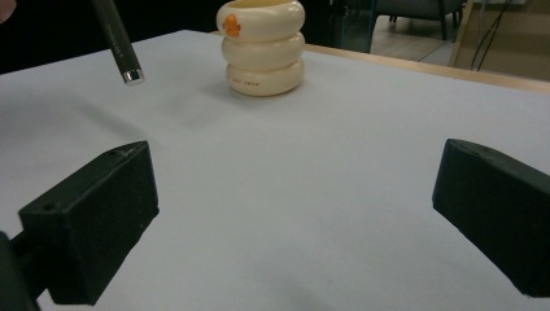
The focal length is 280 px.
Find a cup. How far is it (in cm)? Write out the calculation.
Location: (262, 44)
Edges: (222, 48), (304, 48)
Size in the image = 304 - 222 = 82 px
Physical size ≈ 9.6 cm
Distance from the camera = focal length · physical size / size in the image = 280 · 9.6 / 82 = 32.8 cm
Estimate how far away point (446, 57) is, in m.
2.370
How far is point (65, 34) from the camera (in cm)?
66.5
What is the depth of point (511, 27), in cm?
113.6
